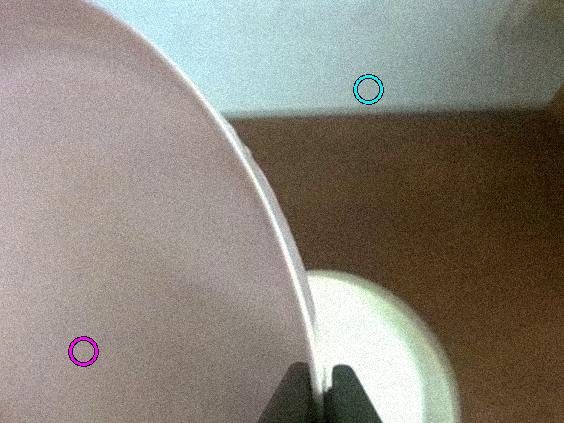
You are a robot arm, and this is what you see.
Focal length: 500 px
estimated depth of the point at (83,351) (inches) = 5.4
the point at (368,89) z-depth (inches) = 25.1
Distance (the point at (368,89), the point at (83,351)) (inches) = 22.1
